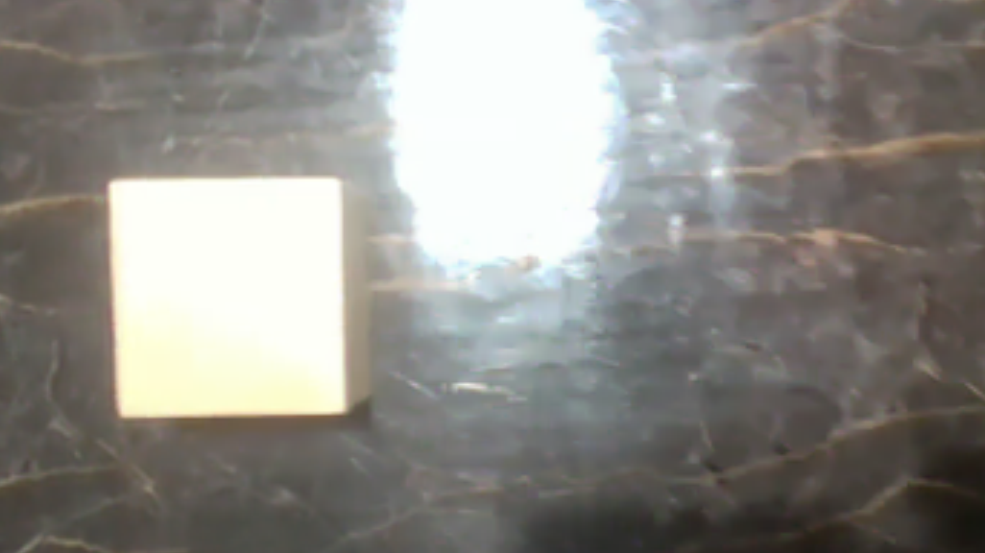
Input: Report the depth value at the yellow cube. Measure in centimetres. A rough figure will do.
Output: Around 33 cm.
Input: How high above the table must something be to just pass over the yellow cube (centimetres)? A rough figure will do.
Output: Its top is 6 cm up.
